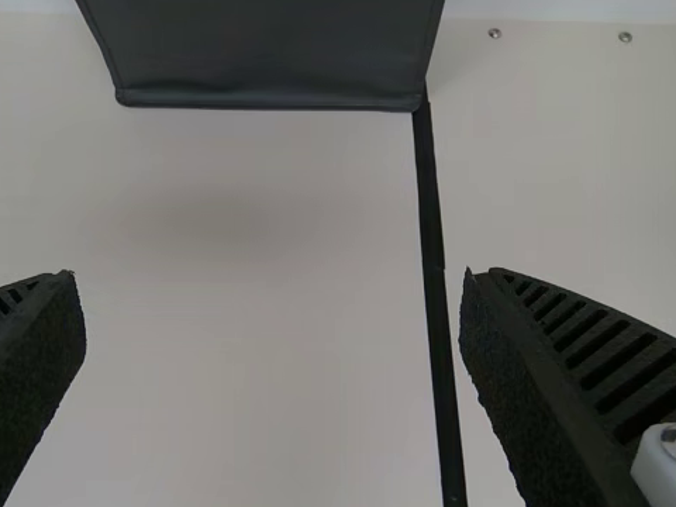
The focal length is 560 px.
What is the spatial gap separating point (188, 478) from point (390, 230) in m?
0.256

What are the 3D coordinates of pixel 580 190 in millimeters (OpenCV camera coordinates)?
(221, -57, 513)

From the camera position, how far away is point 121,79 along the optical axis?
0.504 meters

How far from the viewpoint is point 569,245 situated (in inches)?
19.25

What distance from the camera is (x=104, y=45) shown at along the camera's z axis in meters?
0.463

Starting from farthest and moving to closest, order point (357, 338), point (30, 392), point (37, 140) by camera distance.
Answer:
1. point (37, 140)
2. point (357, 338)
3. point (30, 392)

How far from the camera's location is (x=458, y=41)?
583 mm

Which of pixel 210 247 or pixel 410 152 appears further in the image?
pixel 410 152

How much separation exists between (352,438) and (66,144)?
1.211 feet

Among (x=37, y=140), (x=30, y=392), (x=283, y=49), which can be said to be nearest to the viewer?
(x=30, y=392)

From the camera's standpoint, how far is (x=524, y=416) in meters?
0.086

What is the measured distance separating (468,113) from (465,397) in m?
0.273

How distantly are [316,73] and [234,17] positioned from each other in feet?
0.307

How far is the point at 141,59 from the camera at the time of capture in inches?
18.85

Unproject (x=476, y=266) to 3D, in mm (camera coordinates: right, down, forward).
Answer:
(117, 11, 477)

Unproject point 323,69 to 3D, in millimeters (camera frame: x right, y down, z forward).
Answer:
(-14, -165, 497)

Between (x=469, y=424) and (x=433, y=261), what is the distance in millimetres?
135

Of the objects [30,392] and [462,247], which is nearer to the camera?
[30,392]

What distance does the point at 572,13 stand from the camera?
59.3 centimetres

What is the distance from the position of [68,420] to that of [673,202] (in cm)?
54.7

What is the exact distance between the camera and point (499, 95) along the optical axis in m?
0.555

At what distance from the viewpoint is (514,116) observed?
21.46 inches
